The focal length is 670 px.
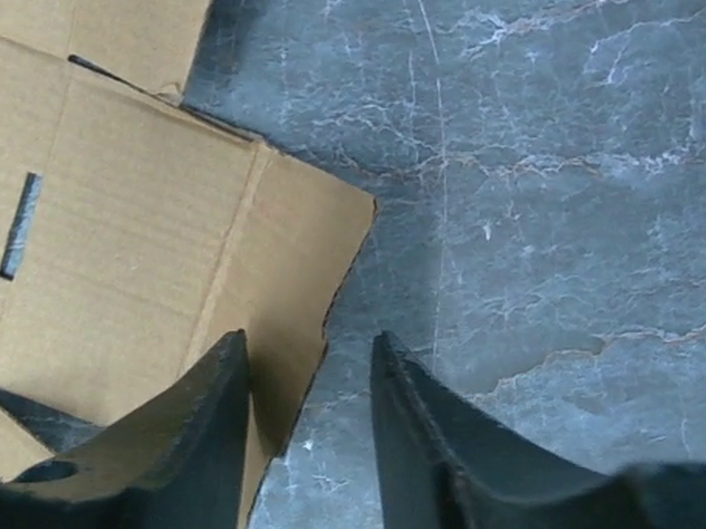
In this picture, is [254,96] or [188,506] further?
[254,96]

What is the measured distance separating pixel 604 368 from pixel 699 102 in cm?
7.2

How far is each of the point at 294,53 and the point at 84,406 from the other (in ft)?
0.361

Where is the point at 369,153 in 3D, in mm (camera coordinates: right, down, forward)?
(4, -28, 172)

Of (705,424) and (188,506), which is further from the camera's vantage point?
(705,424)

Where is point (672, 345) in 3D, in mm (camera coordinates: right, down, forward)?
(84, 22, 182)

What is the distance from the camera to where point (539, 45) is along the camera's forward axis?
169 millimetres

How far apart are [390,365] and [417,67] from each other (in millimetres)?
84

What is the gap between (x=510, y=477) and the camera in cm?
7.2

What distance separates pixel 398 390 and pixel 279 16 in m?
0.104

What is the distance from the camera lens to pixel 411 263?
0.579 feet

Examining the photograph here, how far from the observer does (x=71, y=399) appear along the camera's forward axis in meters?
0.179

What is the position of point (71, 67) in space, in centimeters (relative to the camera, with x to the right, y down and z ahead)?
(-7.1, -5.0, 16.5)

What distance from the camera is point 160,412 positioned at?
0.095 meters

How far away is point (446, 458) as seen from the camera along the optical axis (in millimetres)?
80

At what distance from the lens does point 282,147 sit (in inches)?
6.74

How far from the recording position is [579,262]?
0.582ft

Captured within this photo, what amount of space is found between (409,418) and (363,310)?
8.3 cm

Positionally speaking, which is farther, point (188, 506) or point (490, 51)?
point (490, 51)

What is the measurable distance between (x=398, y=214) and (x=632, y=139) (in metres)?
0.062

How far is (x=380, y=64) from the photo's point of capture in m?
0.169
